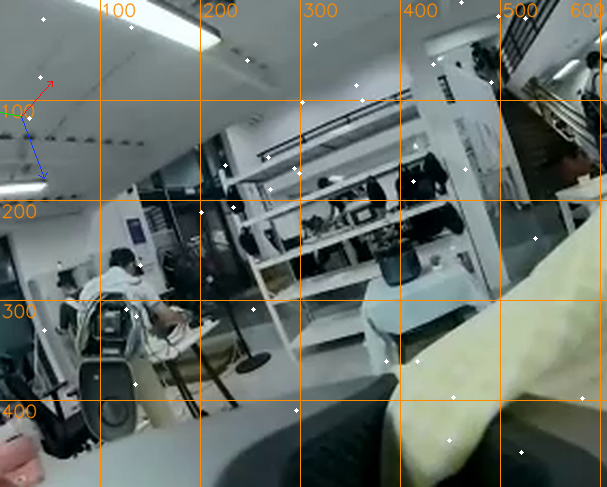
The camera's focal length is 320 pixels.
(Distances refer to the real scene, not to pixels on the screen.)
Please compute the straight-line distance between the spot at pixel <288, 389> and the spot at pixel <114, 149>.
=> Roughly 3.36 m in a straight line.
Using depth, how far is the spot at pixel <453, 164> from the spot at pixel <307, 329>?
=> 2.26 m or so.
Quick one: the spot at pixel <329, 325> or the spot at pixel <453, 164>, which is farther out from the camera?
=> That's the spot at pixel <329, 325>.
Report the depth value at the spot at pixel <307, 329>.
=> The spot at pixel <307, 329> sits about 3.48 m away.
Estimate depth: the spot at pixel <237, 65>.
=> Maybe 2.73 m.
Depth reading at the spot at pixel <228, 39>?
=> The camera is 2.50 m from the spot at pixel <228, 39>.
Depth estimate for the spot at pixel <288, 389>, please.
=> Around 2.66 m.
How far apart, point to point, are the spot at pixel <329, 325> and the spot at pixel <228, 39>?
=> approx 2.80 m
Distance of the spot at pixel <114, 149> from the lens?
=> Approximately 3.83 m.
